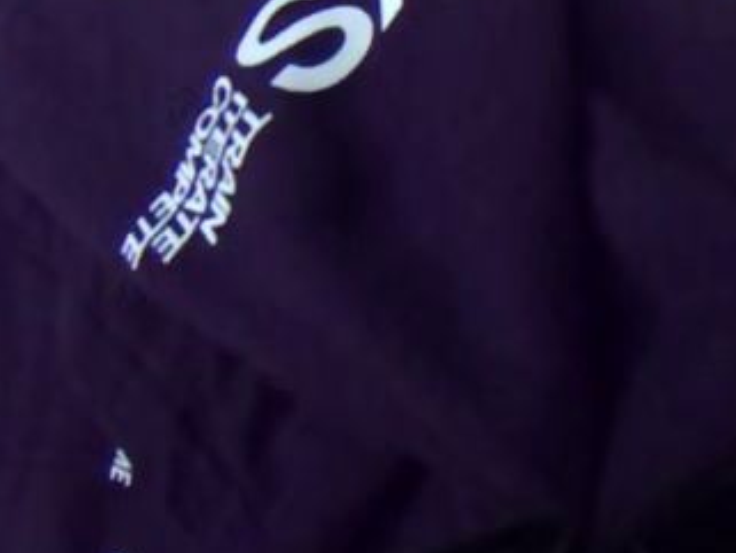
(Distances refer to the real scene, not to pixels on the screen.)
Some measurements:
**I want to know how far the spot at pixel (83, 69) is from the spot at pixel (333, 111).**
Around 93mm, point to point.

**What's the z-distance of the spot at pixel (553, 138) from the camera?**
Looks like 109mm.

**How far away from the viewer does the spot at pixel (8, 434) sit?**
I'd estimate 269mm.

**Need the farther of the spot at pixel (124, 551) and the spot at pixel (83, 69) from the camera.**
My answer is the spot at pixel (124, 551).

**nearer the camera? the spot at pixel (535, 207) or the spot at pixel (333, 111)**
The spot at pixel (535, 207) is closest.

**Report the point-to-point distance between the spot at pixel (124, 551) and the spot at pixel (535, 207).**
My estimate is 177mm.

